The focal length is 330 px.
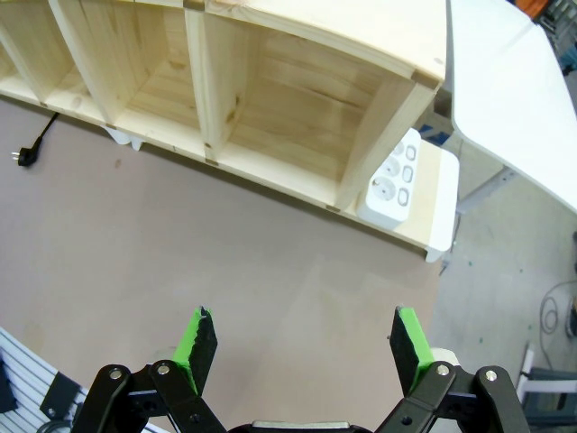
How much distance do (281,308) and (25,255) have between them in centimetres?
44.7

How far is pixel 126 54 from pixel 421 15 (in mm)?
405

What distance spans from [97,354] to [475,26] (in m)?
1.371

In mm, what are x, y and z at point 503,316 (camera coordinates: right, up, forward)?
(1157, -509, 1492)

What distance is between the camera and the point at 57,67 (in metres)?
0.447

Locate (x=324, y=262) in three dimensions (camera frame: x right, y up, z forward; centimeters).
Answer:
(4.8, -6.1, 50.0)

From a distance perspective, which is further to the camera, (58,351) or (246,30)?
(58,351)

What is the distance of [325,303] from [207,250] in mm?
193

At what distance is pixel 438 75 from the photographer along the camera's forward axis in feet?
0.684

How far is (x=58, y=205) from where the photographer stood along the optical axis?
0.463 m

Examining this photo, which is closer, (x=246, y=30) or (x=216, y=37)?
(x=216, y=37)

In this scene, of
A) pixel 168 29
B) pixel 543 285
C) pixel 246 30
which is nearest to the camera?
pixel 246 30

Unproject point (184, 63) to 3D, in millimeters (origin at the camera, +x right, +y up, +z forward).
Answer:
(-191, 281, 507)

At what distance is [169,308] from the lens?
44.3 centimetres

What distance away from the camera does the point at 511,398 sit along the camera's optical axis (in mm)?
73

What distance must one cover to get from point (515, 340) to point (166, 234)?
1.854 m

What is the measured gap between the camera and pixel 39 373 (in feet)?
1.205

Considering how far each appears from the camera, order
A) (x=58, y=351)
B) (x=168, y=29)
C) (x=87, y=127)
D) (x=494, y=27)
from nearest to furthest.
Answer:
(x=58, y=351), (x=168, y=29), (x=87, y=127), (x=494, y=27)

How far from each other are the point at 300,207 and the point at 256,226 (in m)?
0.078

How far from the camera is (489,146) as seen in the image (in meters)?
0.668

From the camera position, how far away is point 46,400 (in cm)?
35.6

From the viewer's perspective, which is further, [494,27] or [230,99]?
[494,27]

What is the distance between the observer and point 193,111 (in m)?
0.476
